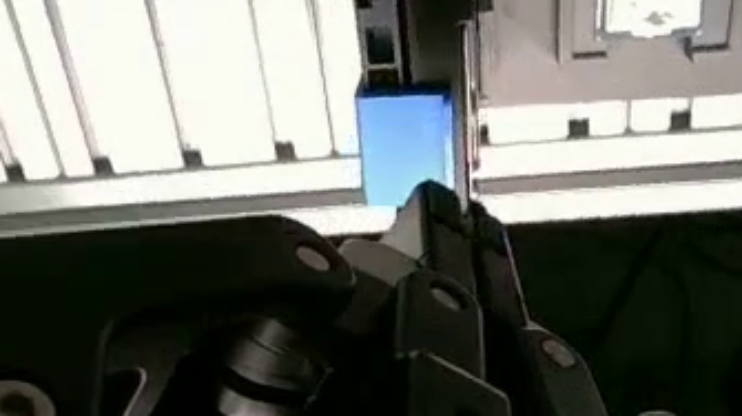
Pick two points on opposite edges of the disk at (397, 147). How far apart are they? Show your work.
Real size: about 2.0 cm
Edge pixels: (359, 147), (452, 147)
Size in pixels = 452 - 359 = 93 px
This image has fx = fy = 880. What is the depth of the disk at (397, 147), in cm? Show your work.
Distance = focal length * real size / size in pixels = 880 * 2.0 / 93 = 18.9 cm
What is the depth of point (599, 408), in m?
0.12
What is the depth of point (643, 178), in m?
0.36
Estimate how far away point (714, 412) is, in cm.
144.7
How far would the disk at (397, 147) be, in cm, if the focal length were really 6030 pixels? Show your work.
Distance = focal length * real size / size in pixels = 6030 * 2.0 / 93 = 129.7 cm
